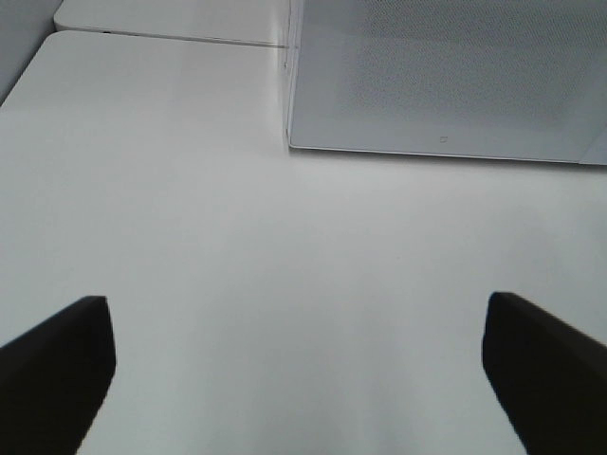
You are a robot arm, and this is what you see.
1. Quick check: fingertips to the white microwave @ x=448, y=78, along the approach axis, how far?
The white microwave @ x=448, y=78 is 37.0 cm ahead.
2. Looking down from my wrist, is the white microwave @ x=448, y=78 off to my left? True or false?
false
